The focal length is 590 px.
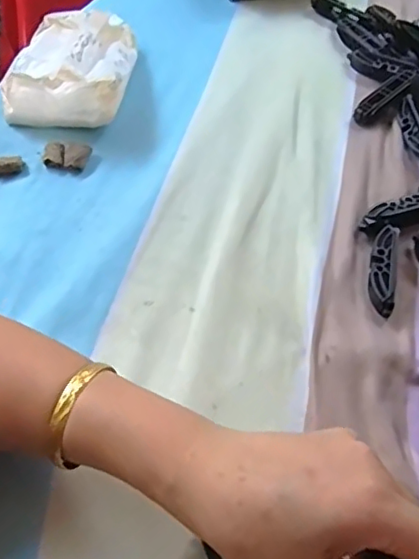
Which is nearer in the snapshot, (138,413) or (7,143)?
(138,413)

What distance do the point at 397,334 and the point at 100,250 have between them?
0.22m

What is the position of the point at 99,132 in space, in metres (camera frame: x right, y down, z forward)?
(-0.097, -0.130, 0.507)

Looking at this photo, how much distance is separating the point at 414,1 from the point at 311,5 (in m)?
0.13

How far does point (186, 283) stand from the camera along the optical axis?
425 millimetres

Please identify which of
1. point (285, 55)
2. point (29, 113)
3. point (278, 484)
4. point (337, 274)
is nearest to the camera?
point (278, 484)

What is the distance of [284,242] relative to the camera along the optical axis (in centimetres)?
45.8

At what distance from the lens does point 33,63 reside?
20.86 inches

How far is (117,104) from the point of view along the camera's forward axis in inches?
20.32

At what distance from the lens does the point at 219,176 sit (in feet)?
1.60

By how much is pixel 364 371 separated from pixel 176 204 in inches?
7.49

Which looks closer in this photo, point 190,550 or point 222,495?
point 222,495

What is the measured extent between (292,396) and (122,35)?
1.297 ft

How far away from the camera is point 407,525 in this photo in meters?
0.24

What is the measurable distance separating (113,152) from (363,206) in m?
0.22

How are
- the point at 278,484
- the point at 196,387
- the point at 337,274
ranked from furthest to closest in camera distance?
the point at 337,274
the point at 196,387
the point at 278,484

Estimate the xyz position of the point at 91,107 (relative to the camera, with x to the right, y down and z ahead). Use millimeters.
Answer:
(-100, -145, 483)

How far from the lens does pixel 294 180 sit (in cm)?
49.6

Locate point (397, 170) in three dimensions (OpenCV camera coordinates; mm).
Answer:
(167, -97, 523)

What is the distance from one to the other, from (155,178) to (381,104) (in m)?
0.24

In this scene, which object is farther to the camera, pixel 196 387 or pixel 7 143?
pixel 7 143

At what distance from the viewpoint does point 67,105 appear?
0.48 metres

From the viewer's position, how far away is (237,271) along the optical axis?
1.435 ft
